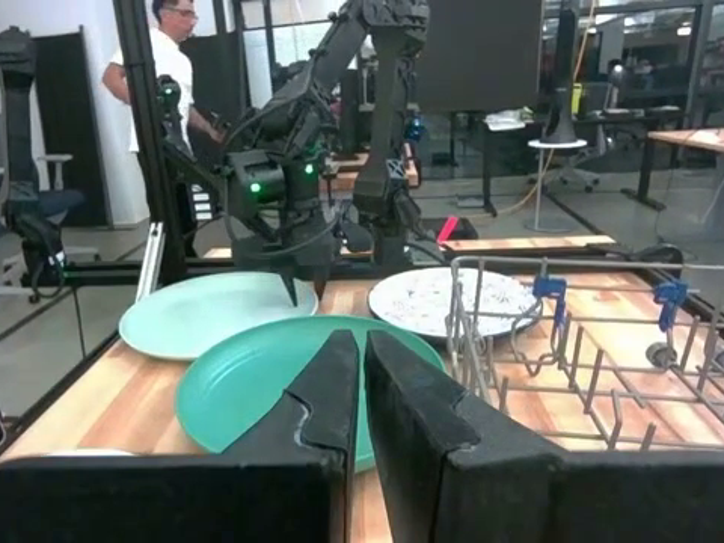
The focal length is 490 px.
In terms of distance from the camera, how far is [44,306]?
2.957 metres

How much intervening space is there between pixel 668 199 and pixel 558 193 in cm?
86.3

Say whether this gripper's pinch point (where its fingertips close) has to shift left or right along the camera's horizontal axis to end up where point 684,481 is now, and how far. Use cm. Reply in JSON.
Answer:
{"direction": "right", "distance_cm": 2.0}

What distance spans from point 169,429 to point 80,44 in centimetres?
408.8

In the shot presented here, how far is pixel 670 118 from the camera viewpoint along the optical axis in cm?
398.8

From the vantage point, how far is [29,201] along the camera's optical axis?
775 millimetres

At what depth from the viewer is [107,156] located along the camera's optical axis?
3.716 metres

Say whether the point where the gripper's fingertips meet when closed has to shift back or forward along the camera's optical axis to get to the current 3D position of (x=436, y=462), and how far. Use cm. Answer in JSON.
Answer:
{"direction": "back", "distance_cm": 4.9}

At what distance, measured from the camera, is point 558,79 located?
381.9cm

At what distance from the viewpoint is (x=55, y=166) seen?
141.88 inches

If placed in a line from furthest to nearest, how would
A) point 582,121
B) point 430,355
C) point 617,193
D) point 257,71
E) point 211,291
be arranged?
point 617,193 → point 582,121 → point 257,71 → point 211,291 → point 430,355

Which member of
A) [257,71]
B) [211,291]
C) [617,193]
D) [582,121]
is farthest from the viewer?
[617,193]

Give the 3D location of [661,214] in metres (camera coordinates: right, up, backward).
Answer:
(2.341, 0.446, -3.982)

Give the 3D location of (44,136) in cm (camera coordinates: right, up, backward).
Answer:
(-252.3, 107.4, -368.1)

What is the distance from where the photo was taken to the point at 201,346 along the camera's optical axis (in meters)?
0.572

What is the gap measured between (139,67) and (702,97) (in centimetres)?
450.3

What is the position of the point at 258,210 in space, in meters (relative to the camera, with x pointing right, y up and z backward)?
(-0.128, 0.075, -0.595)

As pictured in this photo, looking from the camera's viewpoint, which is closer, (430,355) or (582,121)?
(430,355)

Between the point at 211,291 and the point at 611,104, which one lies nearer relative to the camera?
the point at 211,291

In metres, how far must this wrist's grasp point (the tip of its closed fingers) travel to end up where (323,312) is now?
0.573

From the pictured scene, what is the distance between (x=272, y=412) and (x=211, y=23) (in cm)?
355.1

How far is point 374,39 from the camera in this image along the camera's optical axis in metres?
0.705

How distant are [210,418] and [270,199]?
0.886 ft

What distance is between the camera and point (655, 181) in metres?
4.380

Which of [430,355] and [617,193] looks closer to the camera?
[430,355]

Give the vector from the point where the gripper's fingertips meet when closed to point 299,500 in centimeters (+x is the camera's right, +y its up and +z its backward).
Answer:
(-0.7, 0.2, 7.6)

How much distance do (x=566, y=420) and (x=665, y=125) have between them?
14.484ft
